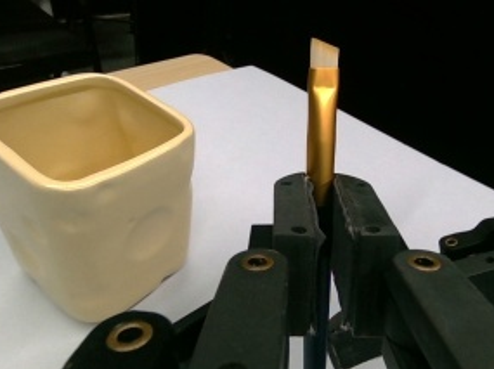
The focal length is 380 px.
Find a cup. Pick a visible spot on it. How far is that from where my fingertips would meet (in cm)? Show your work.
Where the fingertips would meet: pixel (328, 232), depth ≈ 11.4 cm
Cup: pixel (80, 148), depth ≈ 22.7 cm
Forward = object depth - fingertip depth = 22.7 - 11.4 = 11.3 cm
Right of the fingertips ≈ -14.0 cm
Down from the fingertips ≈ -4.4 cm
Total distance = sqrt(forward^2 + right^2 + down^2) = sqrt(11.3^2 + (-14.0)^2 + (-4.4)^2) = 18.5 cm
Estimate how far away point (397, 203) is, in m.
0.371
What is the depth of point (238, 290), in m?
0.066
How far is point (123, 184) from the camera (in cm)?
16.3
